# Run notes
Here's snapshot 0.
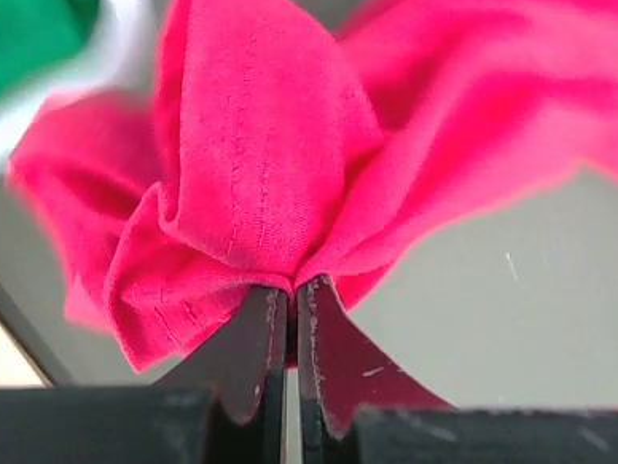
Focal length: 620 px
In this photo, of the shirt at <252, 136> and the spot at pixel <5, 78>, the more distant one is the spot at pixel <5, 78>.
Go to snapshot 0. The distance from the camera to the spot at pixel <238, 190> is 121 millimeters.
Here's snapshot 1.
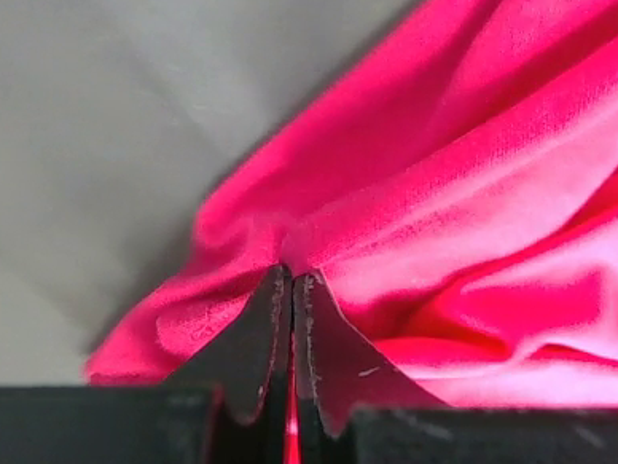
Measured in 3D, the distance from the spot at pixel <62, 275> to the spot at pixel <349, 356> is 125 millimeters.
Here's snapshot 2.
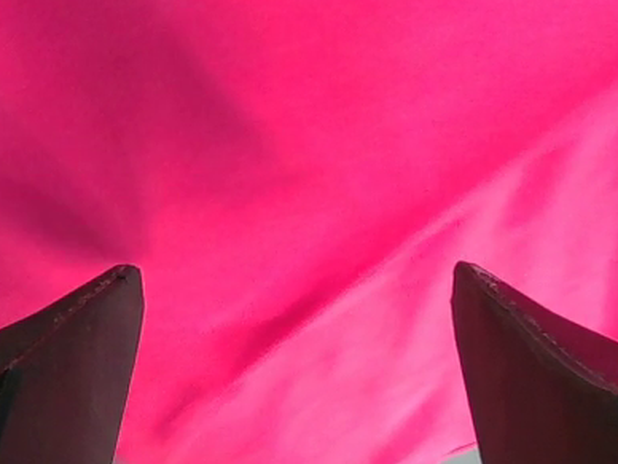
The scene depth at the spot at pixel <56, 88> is 135 millimeters.
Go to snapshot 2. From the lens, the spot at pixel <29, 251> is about 158 millimeters away.
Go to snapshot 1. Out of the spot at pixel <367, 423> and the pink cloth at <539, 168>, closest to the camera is the spot at pixel <367, 423>.
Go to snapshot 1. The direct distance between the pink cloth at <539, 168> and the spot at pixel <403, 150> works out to 30 millimeters.
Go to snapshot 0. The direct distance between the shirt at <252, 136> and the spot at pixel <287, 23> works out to 28 millimeters.
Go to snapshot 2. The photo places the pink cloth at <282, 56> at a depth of 144 millimeters.
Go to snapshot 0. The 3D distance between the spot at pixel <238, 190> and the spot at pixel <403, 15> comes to 186 millimeters.
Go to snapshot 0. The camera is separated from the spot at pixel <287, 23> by 131 millimeters.
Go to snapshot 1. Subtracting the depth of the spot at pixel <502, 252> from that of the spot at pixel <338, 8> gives -24 millimeters.
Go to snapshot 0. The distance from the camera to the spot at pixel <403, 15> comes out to 274 millimeters.
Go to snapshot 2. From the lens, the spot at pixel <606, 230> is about 213 millimeters away.
